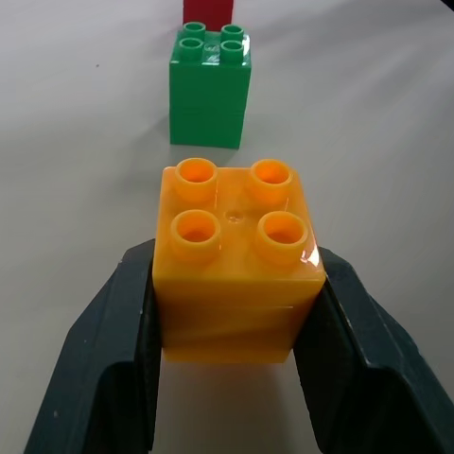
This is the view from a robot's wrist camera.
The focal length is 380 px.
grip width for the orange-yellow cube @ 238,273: 3 cm.
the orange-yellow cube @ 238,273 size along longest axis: 5 cm.
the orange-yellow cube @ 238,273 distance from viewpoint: 7 cm.
